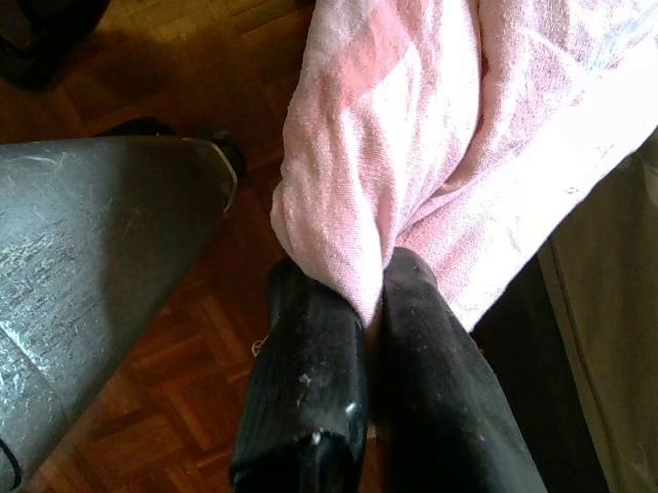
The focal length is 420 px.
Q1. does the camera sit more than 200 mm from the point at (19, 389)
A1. no

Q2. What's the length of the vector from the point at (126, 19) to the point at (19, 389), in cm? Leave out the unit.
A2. 66.3

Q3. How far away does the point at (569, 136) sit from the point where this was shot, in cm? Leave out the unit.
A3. 11.5

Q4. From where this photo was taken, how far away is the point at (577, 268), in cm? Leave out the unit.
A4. 41.8

